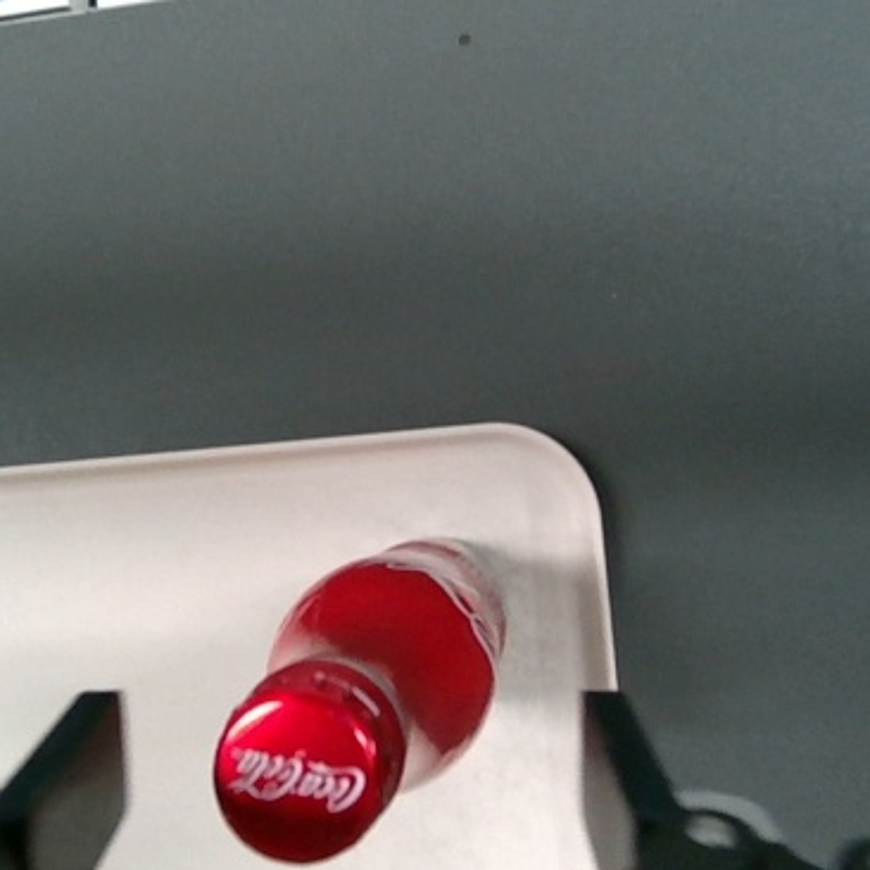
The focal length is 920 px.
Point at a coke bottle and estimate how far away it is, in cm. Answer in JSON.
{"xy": [374, 692], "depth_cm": 16.8}
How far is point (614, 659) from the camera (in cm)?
30.8
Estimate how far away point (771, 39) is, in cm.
32.9
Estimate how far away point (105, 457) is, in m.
0.339
